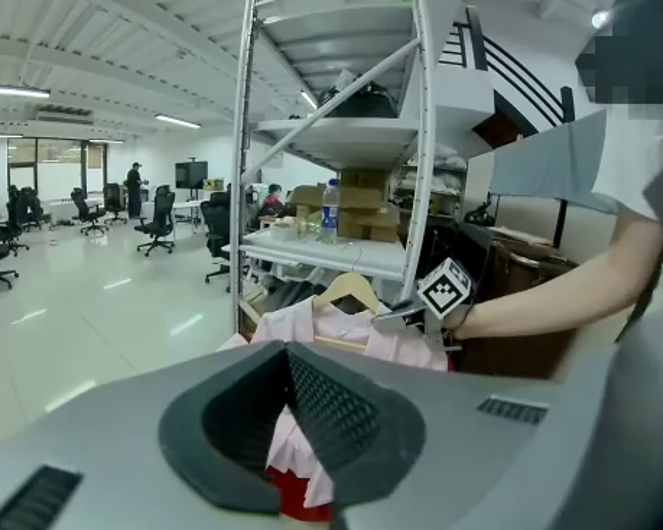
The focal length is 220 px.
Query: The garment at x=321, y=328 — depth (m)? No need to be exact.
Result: 0.56 m.
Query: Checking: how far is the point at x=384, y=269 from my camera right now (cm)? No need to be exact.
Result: 76 cm.
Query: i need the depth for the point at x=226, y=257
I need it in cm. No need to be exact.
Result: 284 cm.
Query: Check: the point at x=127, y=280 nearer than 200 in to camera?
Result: Yes.
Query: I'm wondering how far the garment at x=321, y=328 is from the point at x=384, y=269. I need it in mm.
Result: 319 mm.
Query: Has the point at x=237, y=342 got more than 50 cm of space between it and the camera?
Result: Yes.
